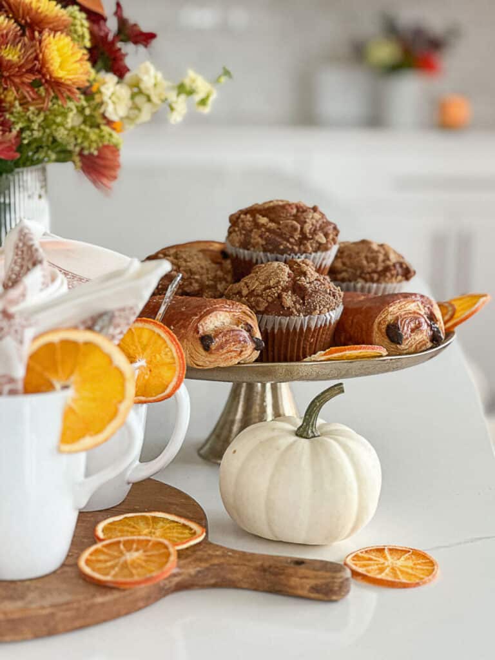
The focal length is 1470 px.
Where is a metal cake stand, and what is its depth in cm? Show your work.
Position in the image: (276, 393)
Opposite edges: (199, 448), (452, 336)
Size in the image = √((452 − 199)² + (448 − 336)²) = 277 px
Physical size ≈ 19.6 cm
Depth = focal length × physical size ÷ size in the image = 1470 × 19.6 ÷ 277 = 104.0 cm
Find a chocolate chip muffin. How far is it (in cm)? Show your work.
Position in the image: (290, 307)
Opposite edges: (254, 267), (325, 347)
Size in the image = √((325 − 254)² + (347 − 267)²) = 107 px
Physical size ≈ 7.5 cm
Depth = focal length × physical size ÷ size in the image = 1470 × 7.5 ÷ 107 = 103.0 cm
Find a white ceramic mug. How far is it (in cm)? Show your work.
Position in the image: (134, 465)
Opposite edges: (82, 510), (188, 394)
Size in the image = √((188 − 82)² + (510 − 394)²) = 157 px
Physical size ≈ 9.6 cm
Depth = focal length × physical size ÷ size in the image = 1470 × 9.6 ÷ 157 = 89.9 cm
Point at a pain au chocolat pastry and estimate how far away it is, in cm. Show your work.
Position in the image: (211, 330)
Opposite edges: (145, 305), (262, 349)
Size in the image = √((262 − 145)² + (349 − 305)²) = 125 px
Physical size ≈ 8.1 cm
Depth = focal length × physical size ÷ size in the image = 1470 × 8.1 ÷ 125 = 95.3 cm
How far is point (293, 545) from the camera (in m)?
0.897
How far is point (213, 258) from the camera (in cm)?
112.5
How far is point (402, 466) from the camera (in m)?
1.032
